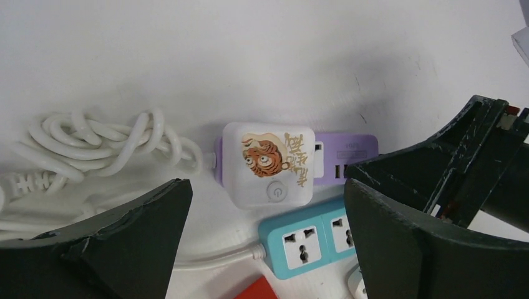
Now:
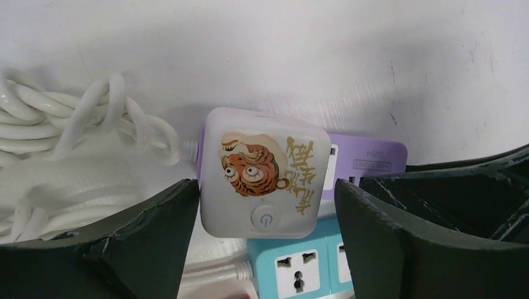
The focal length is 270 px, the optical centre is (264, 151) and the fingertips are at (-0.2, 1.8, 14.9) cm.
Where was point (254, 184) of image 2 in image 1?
[266, 168]
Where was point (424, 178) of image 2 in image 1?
[388, 157]
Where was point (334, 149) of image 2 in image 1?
[320, 145]
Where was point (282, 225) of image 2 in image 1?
[289, 195]
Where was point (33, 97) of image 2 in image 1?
[100, 128]
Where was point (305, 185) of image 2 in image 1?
[301, 165]
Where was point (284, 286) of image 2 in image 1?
[292, 259]
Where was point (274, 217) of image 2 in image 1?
[283, 190]
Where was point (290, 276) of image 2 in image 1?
[296, 250]
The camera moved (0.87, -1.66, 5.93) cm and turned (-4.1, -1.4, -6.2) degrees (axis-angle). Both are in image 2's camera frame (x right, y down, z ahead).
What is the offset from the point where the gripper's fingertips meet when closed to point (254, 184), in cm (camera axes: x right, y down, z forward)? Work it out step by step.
Same point in image 1: (266, 168)
Lens distortion: small
With the camera's turn undone = (266, 168) rotated by (4.1, 1.4, 6.2) degrees = (272, 149)
Parallax in y = 149 - 184 = -35 px
Pixels from centre = 149 - 151 = -2 px
Depth = (focal length * move down - pixels from centre * move ahead) / parallax = (270 * (-1.66) - (-2) * 5.93) / (-35) = (-448.2 - (-11.86)) / (-35) = -436.34 / (-35) = 12.5 cm
Right of the camera = (x - centre x) * depth / focal length = (254 - 264) * 12.5 / 270 = -0.5 cm
Down from the camera = (y - centre y) * depth / focal length = (184 - 151) * 12.5 / 270 = 1.5 cm
Offset = (right, down, depth) - fingertips = (-0.5, 1.5, 12.5) - (-0.2, 1.8, 14.9) = (-0.3, -0.3, -2.4) cm
Between the fingers? no
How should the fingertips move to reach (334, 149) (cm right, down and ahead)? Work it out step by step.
Same point in image 1: (320, 145)
Lens distortion: small
With the camera's turn undone = (320, 145) rotated by (4.1, 1.4, 6.2) degrees = (328, 132)
Parallax in y = 132 - 149 = -17 px
Pixels from centre = 132 - 151 = -19 px
Depth = (focal length * move down - pixels from centre * move ahead) / parallax = (270 * (-1.66) - (-19) * 5.93) / (-17) = (-448.2 - (-112.67)) / (-17) = -335.53 / (-17) = 19.7 cm
Right of the camera = (x - centre x) * depth / focal length = (334 - 264) * 19.7 / 270 = 5.1 cm
Down from the camera = (y - centre y) * depth / focal length = (149 - 151) * 19.7 / 270 = -0.1 cm
Offset = (right, down, depth) - fingertips = (5.1, -0.1, 19.7) - (-0.2, 1.8, 14.9) = (5.3, -1.9, 4.8) cm
Between the fingers? no
